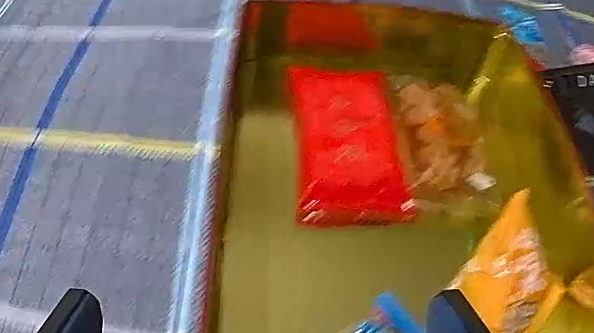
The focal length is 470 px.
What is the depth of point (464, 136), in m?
0.24
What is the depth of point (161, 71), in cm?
29.8
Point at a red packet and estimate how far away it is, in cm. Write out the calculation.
Pixel: (350, 172)
Endpoints: (298, 147), (394, 141)
Apparent size = sqrt((394 - 298)**2 + (147 - 141)**2) = 96 px
Physical size ~ 5.2 cm
Depth = focal length * physical size / apparent size = 470 * 5.2 / 96 = 25.5 cm
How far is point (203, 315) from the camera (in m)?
0.15
